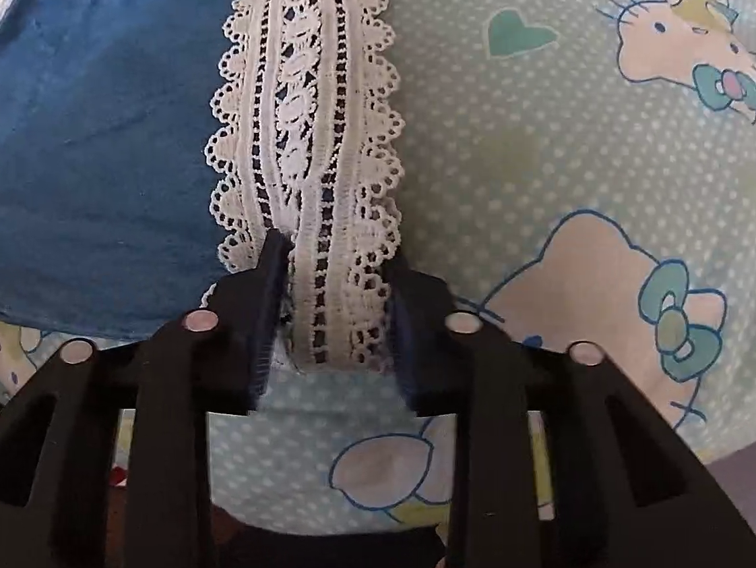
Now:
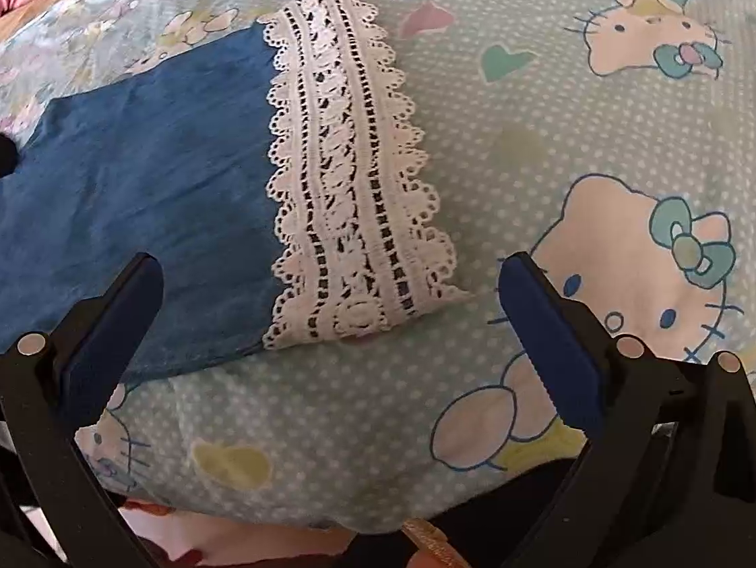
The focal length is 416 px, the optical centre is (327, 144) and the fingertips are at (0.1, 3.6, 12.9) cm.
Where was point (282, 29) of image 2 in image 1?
out of view
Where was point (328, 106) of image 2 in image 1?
[292, 55]
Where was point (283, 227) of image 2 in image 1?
[221, 205]
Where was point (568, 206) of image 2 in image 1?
[550, 246]
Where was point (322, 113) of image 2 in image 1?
[283, 64]
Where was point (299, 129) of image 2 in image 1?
[252, 79]
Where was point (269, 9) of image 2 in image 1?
out of view
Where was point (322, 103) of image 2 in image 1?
[285, 49]
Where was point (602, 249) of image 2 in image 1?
[577, 308]
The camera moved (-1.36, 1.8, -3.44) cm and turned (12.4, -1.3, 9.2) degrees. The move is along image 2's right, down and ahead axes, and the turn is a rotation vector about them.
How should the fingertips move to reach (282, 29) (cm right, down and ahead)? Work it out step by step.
Same point in image 1: out of view, so can't triangulate
Estimated depth ~ 26.0 cm
Right of the camera ~ -2.9 cm
Down from the camera ~ -7.4 cm
From the fingertips = (right, down, depth) - fingertips = (-2.9, -7.4, 26.0) - (0.1, 3.6, 12.9) = (-3.0, -11.0, 13.1) cm
Between the fingers? no
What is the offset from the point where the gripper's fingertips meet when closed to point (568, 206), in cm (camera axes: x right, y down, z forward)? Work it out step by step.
Same point in image 1: (550, 246)
Lens distortion: noticeable, but triangulation still works here
Corrected for the turn = (550, 246) rotated by (-12.4, 1.3, -9.2) degrees = (601, 308)
Shift in y = 308 - 206 = 102 px
Pixels from centre = 308 - 144 = 164 px
Depth = (focal length * move down - pixels from centre * move ahead) / shift = (416 * 1.8 - 164 * (-3.44)) / 102 = (748.8 - (-564.16)) / 102 = 1312.96 / 102 = 12.9 cm
Right of the camera ~ 8.6 cm
Down from the camera ~ 2.2 cm
From the fingertips = (right, down, depth) - fingertips = (8.6, 2.2, 12.9) - (0.1, 3.6, 12.9) = (8.5, -1.4, 0.0) cm
Between the fingers? no
